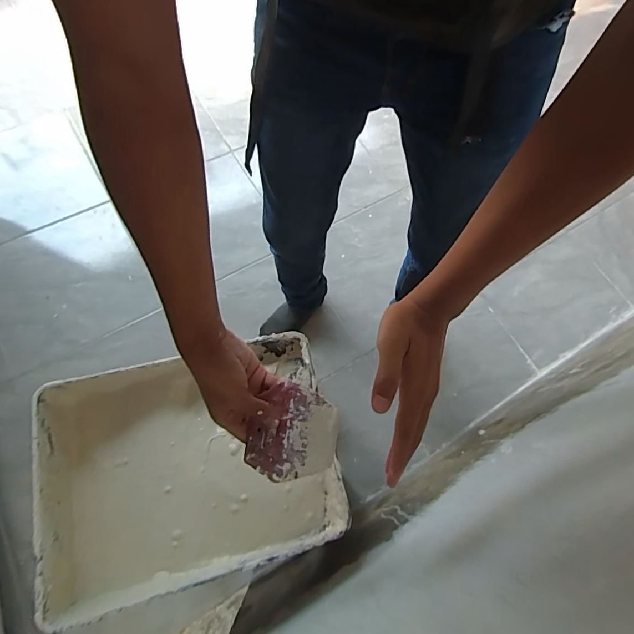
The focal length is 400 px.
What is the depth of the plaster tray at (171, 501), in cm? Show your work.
Edges: (33, 540), (340, 465)
Real span ≈ 41.3 cm
Apparent span = √((340 − 33)² + (540 − 465)²) = 316 px
Depth = focal length × real span ÷ apparent span = 400 × 41.3 ÷ 316 = 52.3 cm
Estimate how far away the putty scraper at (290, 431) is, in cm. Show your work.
Edges: (290, 379), (290, 481)
Real span ≈ 10.5 cm
Apparent span = 481 − 379 = 102 px
Depth = focal length × real span ÷ apparent span = 400 × 10.5 ÷ 102 = 41.2 cm
